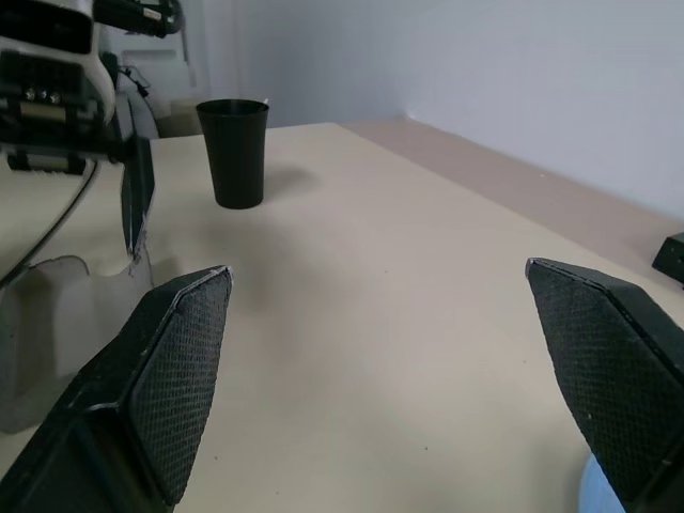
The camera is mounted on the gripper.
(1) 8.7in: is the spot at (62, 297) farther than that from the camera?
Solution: Yes.
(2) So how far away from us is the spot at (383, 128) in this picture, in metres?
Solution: Around 0.858m.
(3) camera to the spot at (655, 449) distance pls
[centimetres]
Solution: It's roughly 6.1cm from the lens.
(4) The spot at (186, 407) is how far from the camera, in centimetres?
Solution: 7.2cm, roughly.
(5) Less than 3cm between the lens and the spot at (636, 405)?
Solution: No.
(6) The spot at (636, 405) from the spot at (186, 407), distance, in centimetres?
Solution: Just about 7.2cm.
